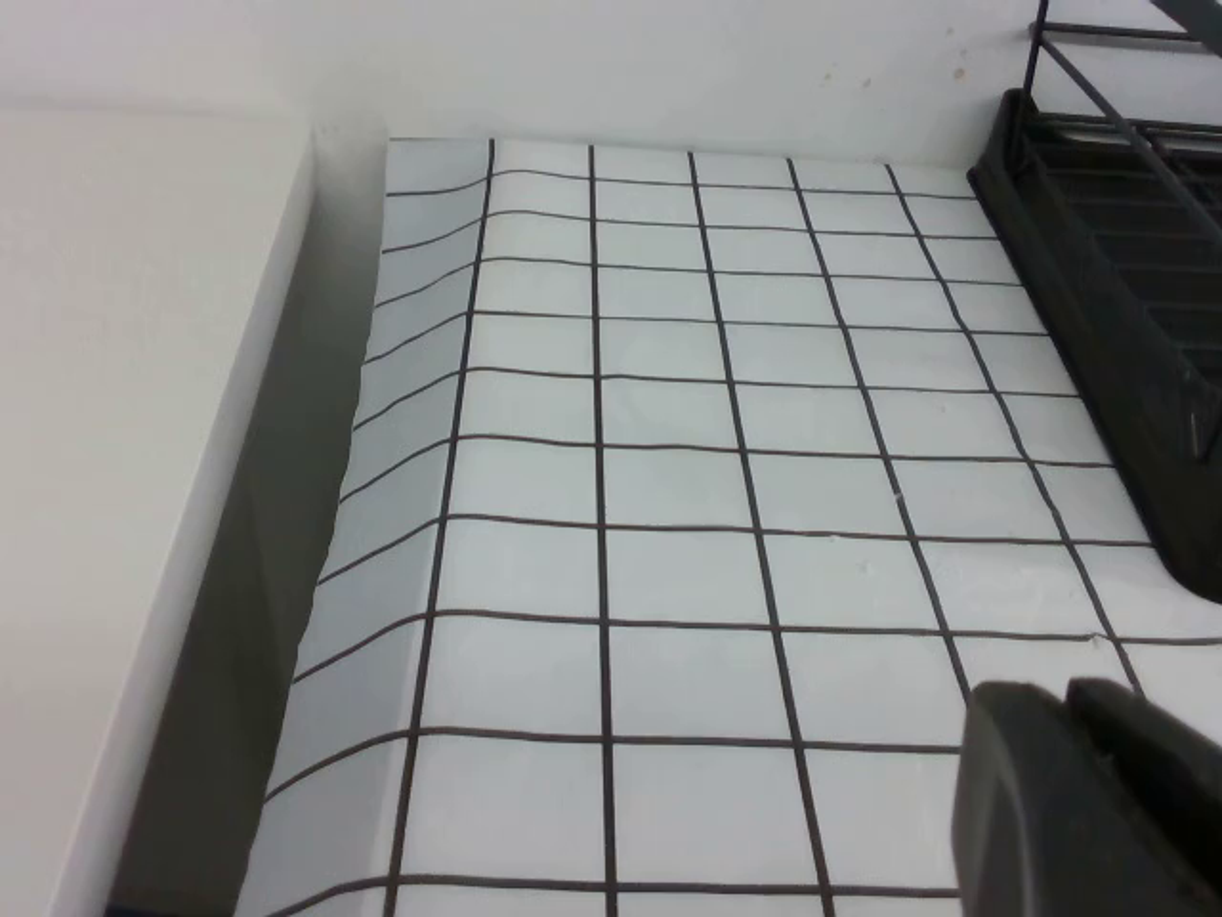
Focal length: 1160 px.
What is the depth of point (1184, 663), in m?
0.342
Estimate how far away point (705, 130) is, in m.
0.583
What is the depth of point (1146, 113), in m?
0.583
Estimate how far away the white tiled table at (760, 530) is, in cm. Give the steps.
Actual size ≈ 26.2 cm
Edges: (337, 530), (1142, 530)
Apparent size = 1142 − 337 = 805 px
Distance = focal length × actual size ÷ apparent size = 1160 × 26.2 ÷ 805 = 37.8 cm
